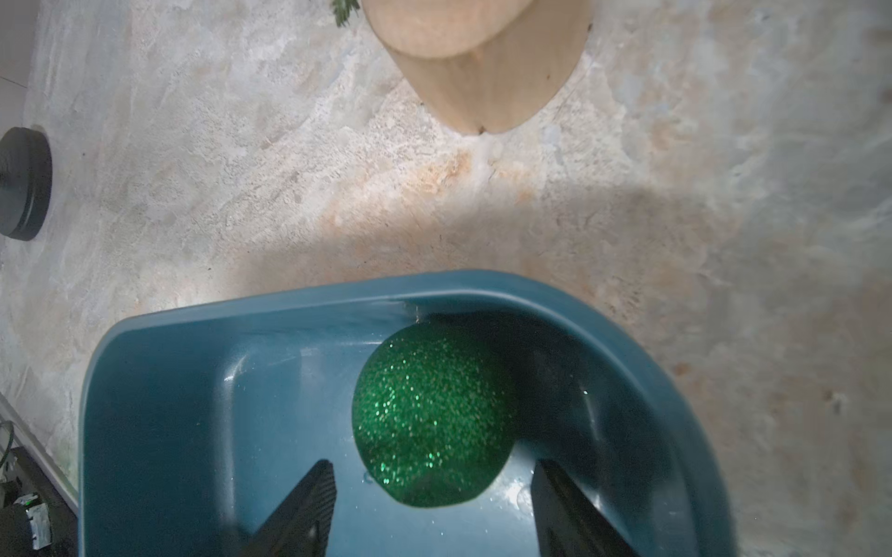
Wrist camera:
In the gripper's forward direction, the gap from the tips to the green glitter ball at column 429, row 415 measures 1 cm.
